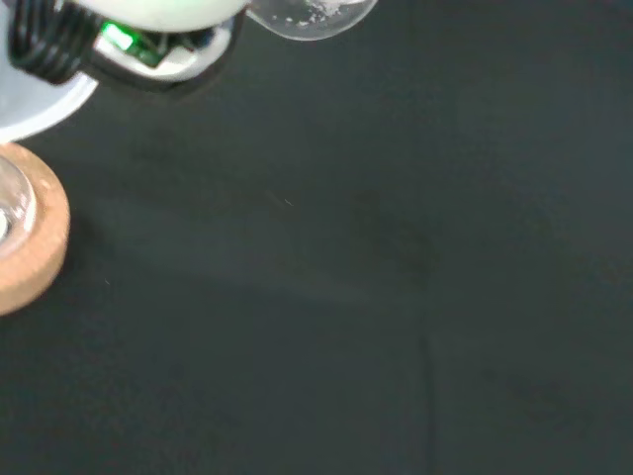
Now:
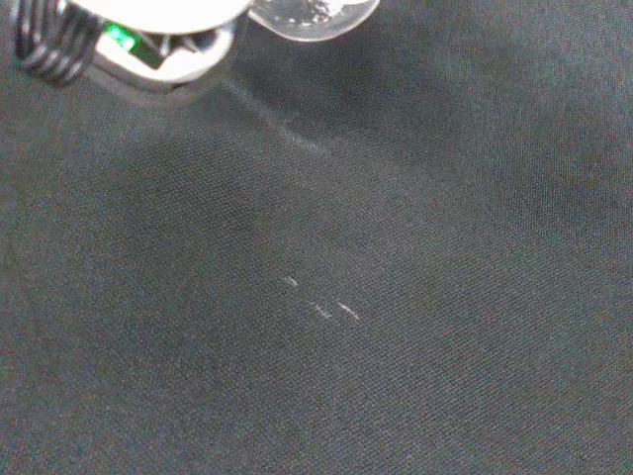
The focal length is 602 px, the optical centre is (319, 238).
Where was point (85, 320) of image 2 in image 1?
[204, 199]
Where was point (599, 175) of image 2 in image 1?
[386, 159]
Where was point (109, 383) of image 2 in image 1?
[215, 219]
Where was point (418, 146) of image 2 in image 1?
[315, 146]
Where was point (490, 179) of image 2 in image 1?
[343, 159]
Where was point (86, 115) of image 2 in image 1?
[193, 130]
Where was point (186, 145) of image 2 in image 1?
[229, 142]
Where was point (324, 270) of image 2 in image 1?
[284, 188]
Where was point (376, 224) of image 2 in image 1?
[301, 173]
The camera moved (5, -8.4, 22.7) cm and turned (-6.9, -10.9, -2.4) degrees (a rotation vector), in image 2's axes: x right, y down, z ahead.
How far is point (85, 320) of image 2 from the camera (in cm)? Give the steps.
In image 1: (204, 199)
Lens distortion: small
With the camera's turn undone = (204, 199) rotated by (6.9, 10.9, 2.4) degrees = (322, 124)
Parallax in x = 322 − 85 = 237 px
Pixels from centre = 322 − 319 = 3 px
Depth = (focal length × move right − pixels from centre × move ahead) ÷ parallax = (602 × 5 − 3 × 22.7) ÷ 237 = (3010 − 68.1) ÷ 237 = 2941.9 ÷ 237 = 12.4 cm
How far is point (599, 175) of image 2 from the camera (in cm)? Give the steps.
In image 1: (386, 159)
Lens distortion: small
With the camera's turn undone = (386, 159) rotated by (6.9, 10.9, 2.4) degrees = (514, 84)
Parallax in y = 84 − 175 = -91 px
Pixels from centre = 84 − 238 = -154 px
Depth = (focal length × move down − pixels from centre × move ahead) ÷ parallax = (602 × (-8.4) − (-154) × 22.7) ÷ (-91) = (-5056.8 − (-3495.8)) ÷ (-91) = -1561 ÷ (-91) = 17.2 cm
